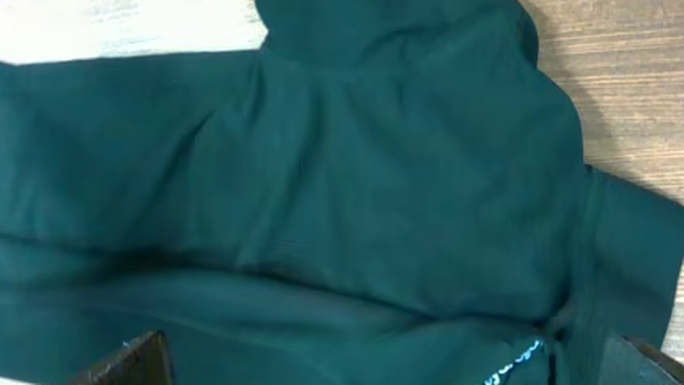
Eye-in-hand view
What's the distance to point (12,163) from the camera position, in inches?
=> 19.0 inches
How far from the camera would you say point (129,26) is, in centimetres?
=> 45.8 centimetres
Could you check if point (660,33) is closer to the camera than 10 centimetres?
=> no
